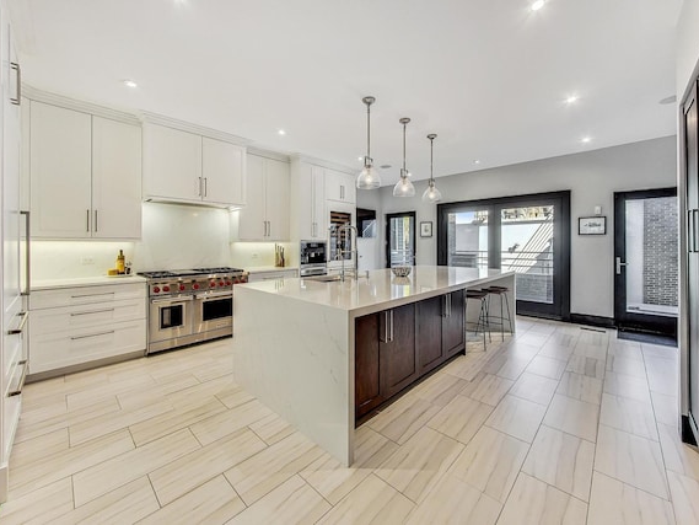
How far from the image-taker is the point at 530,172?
5.55 meters

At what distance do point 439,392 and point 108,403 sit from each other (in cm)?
266

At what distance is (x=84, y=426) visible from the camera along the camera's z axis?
214 cm

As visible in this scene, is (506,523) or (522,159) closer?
(506,523)

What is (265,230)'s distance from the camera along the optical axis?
4.96 m

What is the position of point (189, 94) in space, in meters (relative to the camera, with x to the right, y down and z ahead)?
(-1.55, -1.62, 3.03)

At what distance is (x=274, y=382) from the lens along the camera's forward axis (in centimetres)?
234

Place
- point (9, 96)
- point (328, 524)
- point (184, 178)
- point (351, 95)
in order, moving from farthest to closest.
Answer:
point (184, 178)
point (351, 95)
point (9, 96)
point (328, 524)

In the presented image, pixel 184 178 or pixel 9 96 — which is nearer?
pixel 9 96

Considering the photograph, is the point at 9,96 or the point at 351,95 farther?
the point at 351,95

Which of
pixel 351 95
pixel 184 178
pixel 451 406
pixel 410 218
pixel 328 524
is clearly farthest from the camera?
pixel 410 218

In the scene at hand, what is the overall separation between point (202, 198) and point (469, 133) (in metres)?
3.51

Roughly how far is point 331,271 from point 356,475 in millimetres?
4212

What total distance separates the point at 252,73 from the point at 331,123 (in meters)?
1.26

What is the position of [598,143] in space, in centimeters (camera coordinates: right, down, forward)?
(352, -169, 464)

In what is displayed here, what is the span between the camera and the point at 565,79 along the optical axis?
283 centimetres

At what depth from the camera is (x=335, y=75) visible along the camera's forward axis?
2.73m

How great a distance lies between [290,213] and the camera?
528 cm

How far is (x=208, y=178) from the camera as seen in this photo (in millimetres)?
4027

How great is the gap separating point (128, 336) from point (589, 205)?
6.46 m

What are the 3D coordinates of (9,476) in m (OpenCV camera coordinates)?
(-1.82, 1.14, 1.65)

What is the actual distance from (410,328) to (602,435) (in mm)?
1373

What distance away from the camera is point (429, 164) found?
5.63 m
